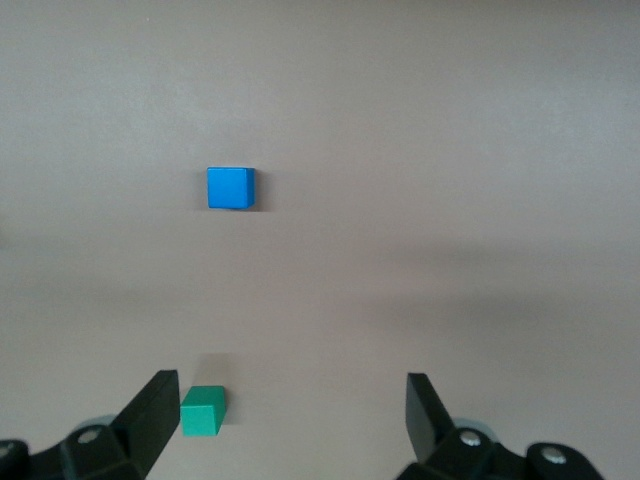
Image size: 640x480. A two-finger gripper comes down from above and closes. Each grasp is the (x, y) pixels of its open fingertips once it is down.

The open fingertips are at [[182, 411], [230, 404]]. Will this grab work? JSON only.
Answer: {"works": true}

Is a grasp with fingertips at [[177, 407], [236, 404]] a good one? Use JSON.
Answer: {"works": true}

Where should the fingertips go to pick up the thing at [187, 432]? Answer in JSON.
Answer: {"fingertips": [[185, 407], [228, 407]]}

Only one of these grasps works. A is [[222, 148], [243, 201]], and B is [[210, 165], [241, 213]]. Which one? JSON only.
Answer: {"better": "B", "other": "finger_hits_object"}

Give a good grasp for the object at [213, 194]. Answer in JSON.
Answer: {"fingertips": [[205, 187], [260, 187]]}

